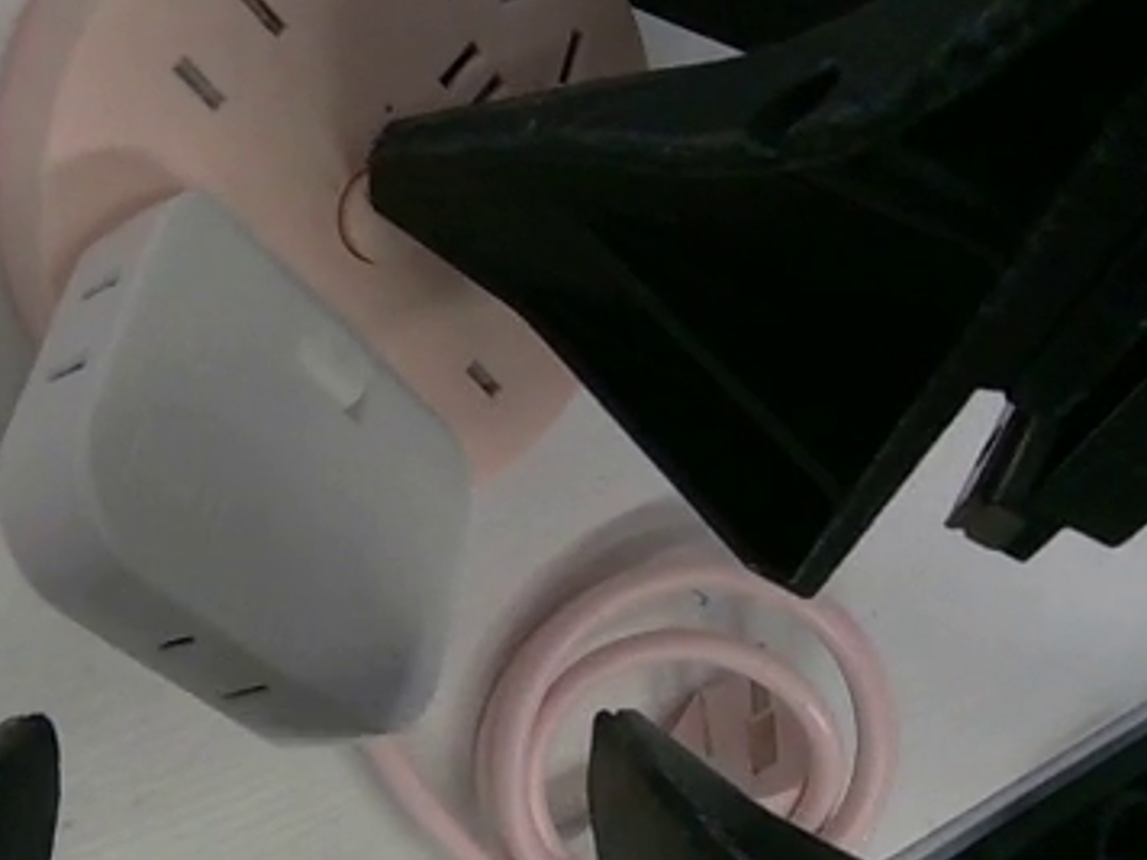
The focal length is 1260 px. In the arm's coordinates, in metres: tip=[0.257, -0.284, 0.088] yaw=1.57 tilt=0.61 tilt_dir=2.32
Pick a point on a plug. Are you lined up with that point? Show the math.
Plug: pixel (230, 491)
Going straight down, the gripper lands at: (299, 691)
Gap right in the image ≈ -0.005 m
Gap up in the image ≈ 0.025 m
Image right, in the arm's axes = (cos(yaw), sin(yaw)) = (cos(1.57), sin(1.57)) = (0.001, 1.000)
Image up, in the arm's axes = (-sin(yaw), cos(yaw)) = (-1.000, 0.001)
Move = gap right × image right + gap up × image up = -0.005 × (0.001, 1.000) + 0.025 × (-1.000, 0.001) = (-0.025, -0.005) m
Goal = tip + move = (0.257, -0.284) + (-0.025, -0.005) = (0.232, -0.289) m
Distance to move = √((-0.025)² + (-0.005)²) = 0.025 m
Lined up (within 0.02 m)? 0.025 ≥ 0.02, so no
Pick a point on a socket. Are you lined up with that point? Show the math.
Socket: pixel (278, 8)
Going straight down, the gripper lands at: (299, 691)
Gap right in the image ≈ 0.017 m
Gap up in the image ≈ 0.076 m
Image right, in the arm's axes = (cos(yaw), sin(yaw)) = (cos(1.57), sin(1.57)) = (0.001, 1.000)
Image up, in the arm's axes = (-sin(yaw), cos(yaw)) = (-1.000, 0.001)
Move = gap right × image right + gap up × image up = 0.017 × (0.001, 1.000) + 0.076 × (-1.000, 0.001) = (-0.076, 0.017) m
Goal = tip + move = (0.257, -0.284) + (-0.076, 0.017) = (0.181, -0.267) m
Distance to move = √((-0.076)² + 0.017²) = 0.078 m
Lined up (within 0.02 m)? 0.078 ≥ 0.02, so no
